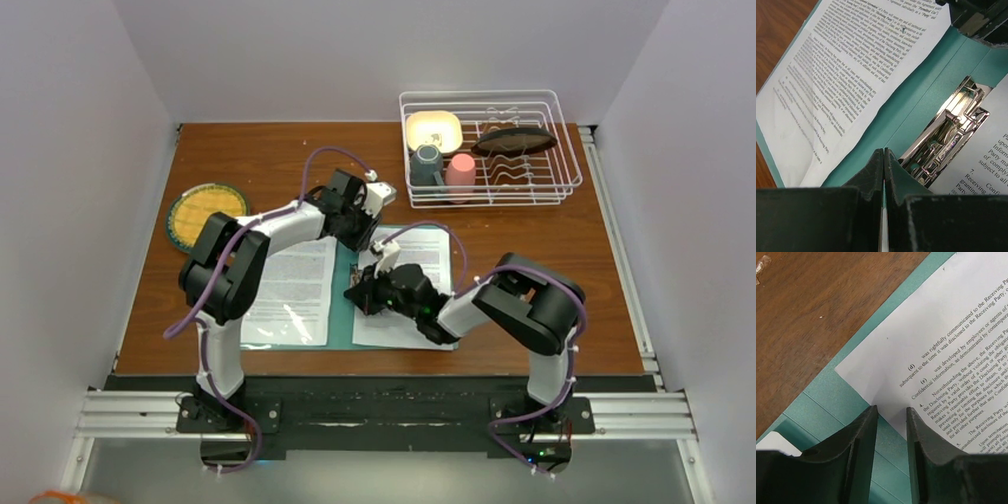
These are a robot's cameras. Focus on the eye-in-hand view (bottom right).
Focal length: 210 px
If the jaws kept going straight ahead, would they pass within 1.7 inches of the white fleck seen at (757, 271)?
=> no
Check which is nearer my gripper tips — the file seen at (969, 338) or the folder seen at (830, 391).
=> the folder
How far is it, along the gripper's heading, from the fingertips to the white fleck seen at (757, 271)?
=> 2.0 inches
